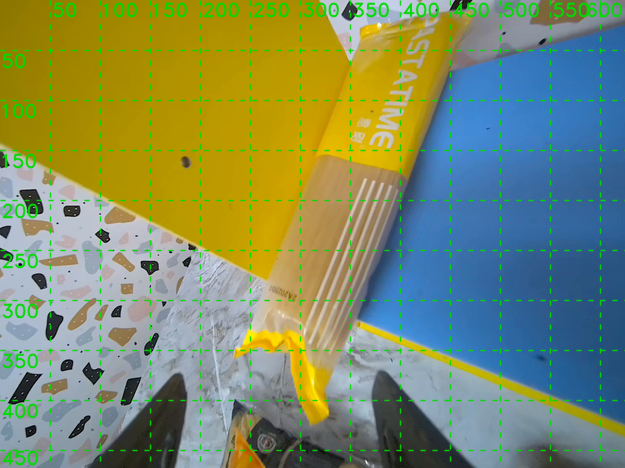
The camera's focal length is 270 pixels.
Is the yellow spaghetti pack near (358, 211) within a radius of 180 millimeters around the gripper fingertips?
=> Yes.
